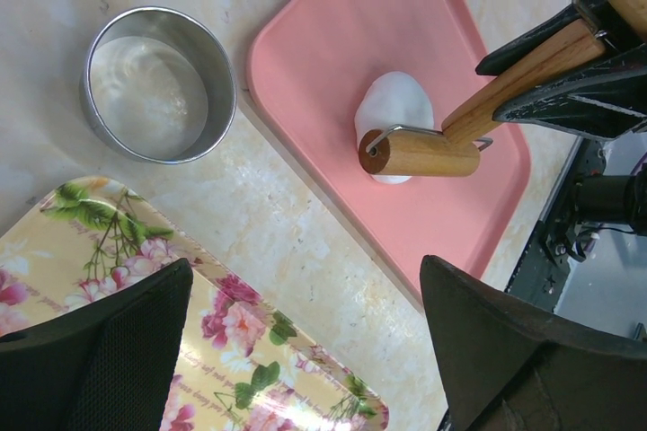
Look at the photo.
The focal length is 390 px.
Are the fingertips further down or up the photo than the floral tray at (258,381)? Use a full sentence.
In the photo, the fingertips appear further up.
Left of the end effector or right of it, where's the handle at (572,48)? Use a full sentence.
Horizontally, the handle at (572,48) is offset from the gripper to the right.
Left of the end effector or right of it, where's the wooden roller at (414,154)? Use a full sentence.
Horizontally, the wooden roller at (414,154) is offset from the gripper to the right.
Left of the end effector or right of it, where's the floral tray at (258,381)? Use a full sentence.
Horizontally, the floral tray at (258,381) is offset from the gripper to the left.
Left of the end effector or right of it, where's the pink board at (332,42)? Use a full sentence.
Horizontally, the pink board at (332,42) is offset from the gripper to the right.
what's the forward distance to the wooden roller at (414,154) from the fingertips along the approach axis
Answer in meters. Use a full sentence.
Along the tool axis, the wooden roller at (414,154) sits beyond the tool tip by 0.112 m.
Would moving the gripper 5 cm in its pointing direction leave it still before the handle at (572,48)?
yes
